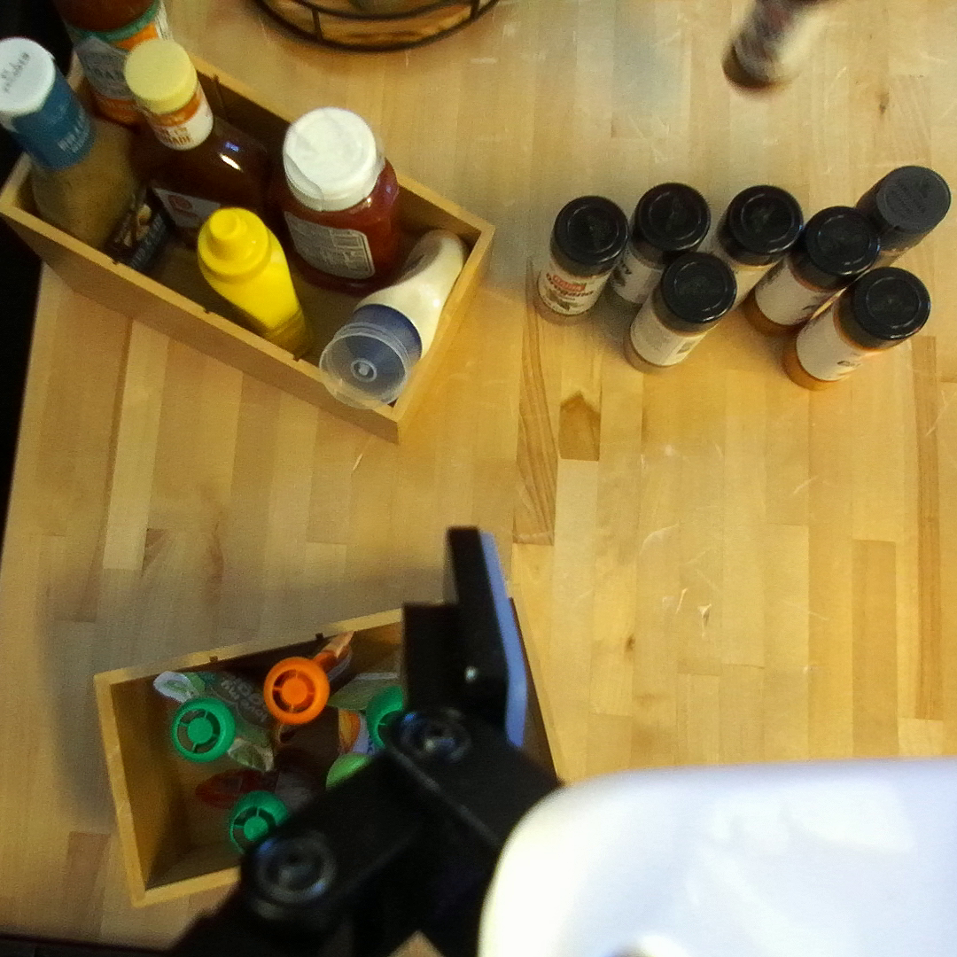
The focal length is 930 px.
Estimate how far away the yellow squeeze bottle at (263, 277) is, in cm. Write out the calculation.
Actual size ≈ 4.0 cm
Endpoints: (232, 303), (286, 259)
Apparent size = √((286 − 232)² + (303 − 259)²) = 70 px
Distance from the camera = focal length × actual size / apparent size = 930 × 4.0 / 70 = 53.1 cm
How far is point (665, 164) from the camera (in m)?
0.67
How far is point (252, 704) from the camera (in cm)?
50.4
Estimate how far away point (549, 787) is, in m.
0.10
